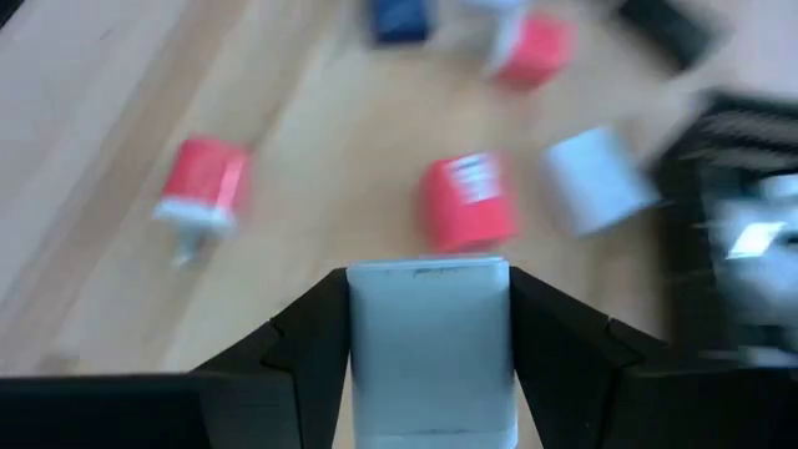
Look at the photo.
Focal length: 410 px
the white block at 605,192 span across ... 1.6 inches
